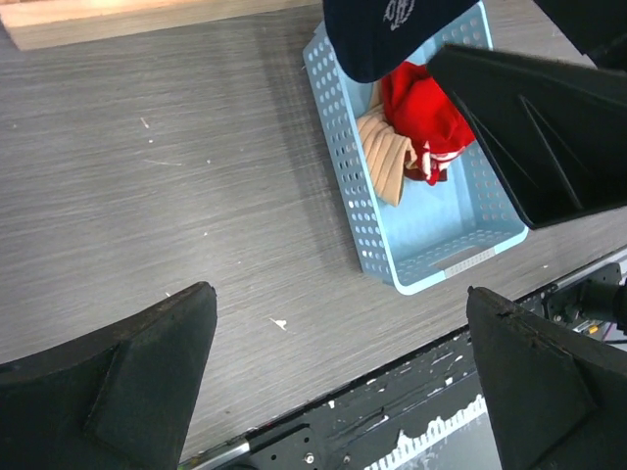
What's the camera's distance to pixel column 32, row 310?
Somewhere near 38.5 centimeters.
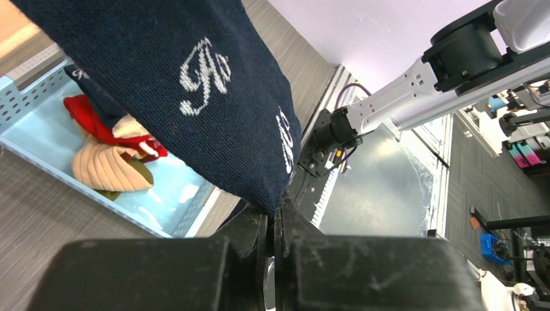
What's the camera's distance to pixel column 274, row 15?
Somewhere near 77.5 centimeters.
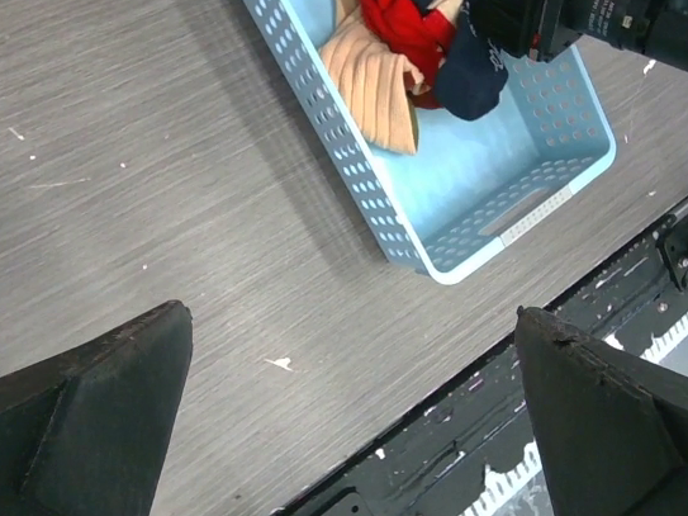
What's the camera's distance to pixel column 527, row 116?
Somewhere near 50.0 centimeters.
